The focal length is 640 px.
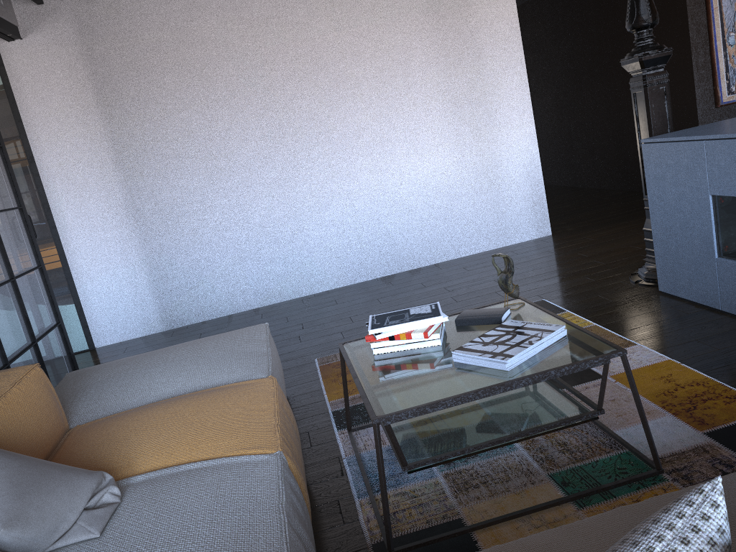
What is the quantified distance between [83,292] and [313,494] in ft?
11.6

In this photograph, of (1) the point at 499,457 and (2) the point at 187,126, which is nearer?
(1) the point at 499,457

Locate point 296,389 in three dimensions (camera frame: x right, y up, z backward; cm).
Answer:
(-36, -56, -324)

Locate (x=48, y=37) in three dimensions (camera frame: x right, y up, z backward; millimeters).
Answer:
(-2339, 1780, -4667)

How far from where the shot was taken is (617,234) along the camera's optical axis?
16.6 ft

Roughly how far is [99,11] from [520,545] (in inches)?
191

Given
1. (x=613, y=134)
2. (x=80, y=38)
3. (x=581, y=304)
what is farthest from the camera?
(x=613, y=134)

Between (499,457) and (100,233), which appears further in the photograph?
(100,233)

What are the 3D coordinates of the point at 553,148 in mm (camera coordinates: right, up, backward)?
(2477, 1756, -8497)

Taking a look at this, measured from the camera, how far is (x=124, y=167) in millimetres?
4915

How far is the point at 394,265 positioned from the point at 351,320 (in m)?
1.24

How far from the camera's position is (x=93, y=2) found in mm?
4677

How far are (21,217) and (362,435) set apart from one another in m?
2.67

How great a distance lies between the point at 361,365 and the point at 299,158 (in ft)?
10.7

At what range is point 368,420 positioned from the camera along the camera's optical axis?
269cm

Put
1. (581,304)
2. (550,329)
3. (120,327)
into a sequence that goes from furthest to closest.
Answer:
(120,327)
(581,304)
(550,329)

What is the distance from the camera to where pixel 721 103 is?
5.59 m

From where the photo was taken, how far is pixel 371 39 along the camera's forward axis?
16.6ft

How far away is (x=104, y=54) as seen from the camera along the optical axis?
15.6 feet

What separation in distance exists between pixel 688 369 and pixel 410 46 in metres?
3.54

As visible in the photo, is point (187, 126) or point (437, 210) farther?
point (437, 210)

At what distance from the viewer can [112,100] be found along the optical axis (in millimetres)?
4813

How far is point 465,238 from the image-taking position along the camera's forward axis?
18.0 ft
